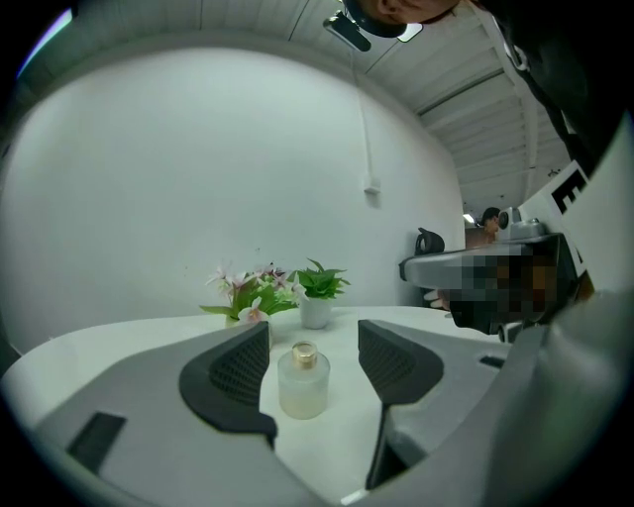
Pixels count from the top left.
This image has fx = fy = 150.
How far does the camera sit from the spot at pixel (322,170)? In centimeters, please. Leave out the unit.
58.6
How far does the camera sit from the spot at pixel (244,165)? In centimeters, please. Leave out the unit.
46.0
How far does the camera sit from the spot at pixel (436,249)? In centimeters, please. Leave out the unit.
73.0
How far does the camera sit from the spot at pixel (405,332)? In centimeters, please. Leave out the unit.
6.8
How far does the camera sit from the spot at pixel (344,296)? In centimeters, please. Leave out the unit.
65.7
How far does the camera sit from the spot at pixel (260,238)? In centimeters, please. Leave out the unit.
50.2
